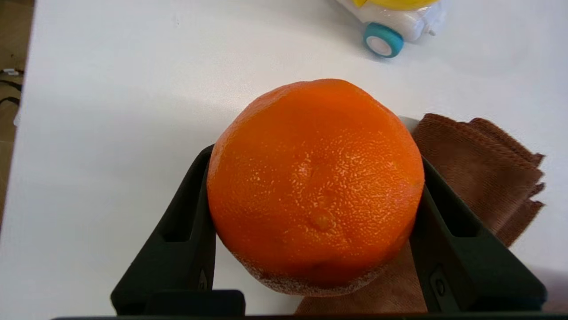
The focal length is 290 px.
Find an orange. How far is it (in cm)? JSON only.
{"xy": [315, 186], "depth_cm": 7.3}
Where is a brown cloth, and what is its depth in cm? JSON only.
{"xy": [479, 169], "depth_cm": 15.2}
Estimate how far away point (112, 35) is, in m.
0.173
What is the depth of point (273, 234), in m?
0.075
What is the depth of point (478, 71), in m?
0.191
